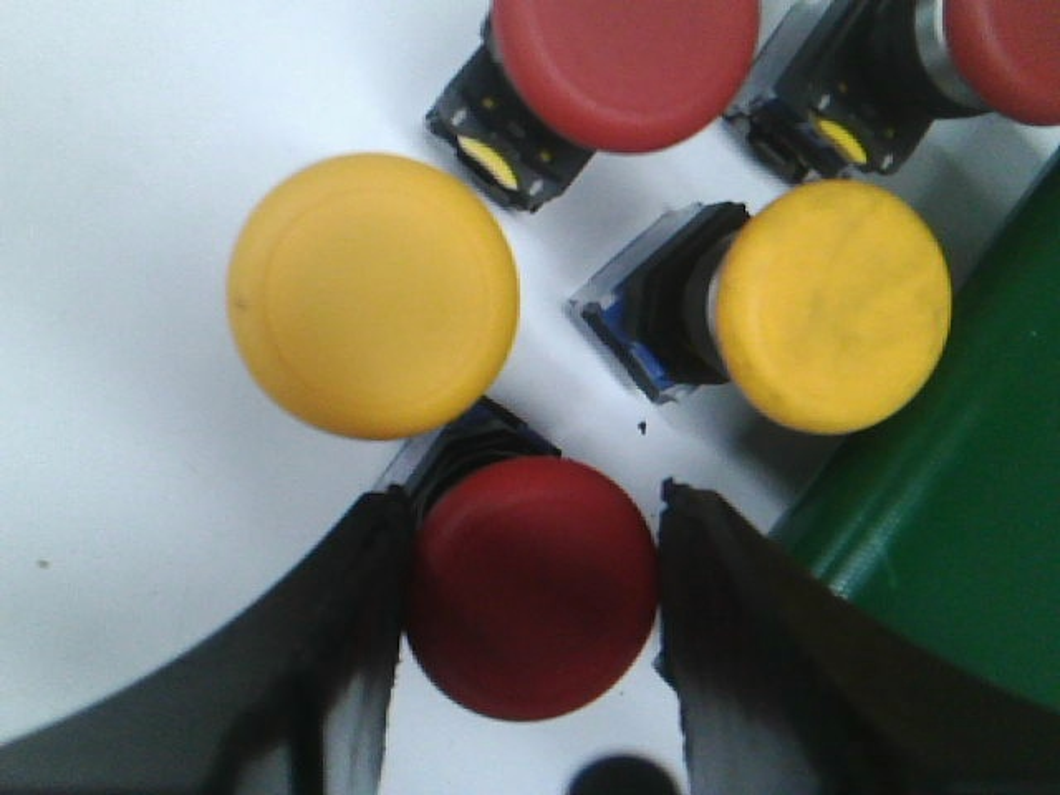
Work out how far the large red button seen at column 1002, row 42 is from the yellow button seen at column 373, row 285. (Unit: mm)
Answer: About 103 millimetres apart.
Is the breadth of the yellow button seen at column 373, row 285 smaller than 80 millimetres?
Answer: Yes.
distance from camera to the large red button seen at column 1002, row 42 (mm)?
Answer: Its depth is about 126 millimetres.
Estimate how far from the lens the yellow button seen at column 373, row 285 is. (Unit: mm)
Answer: I'd estimate 106 millimetres.
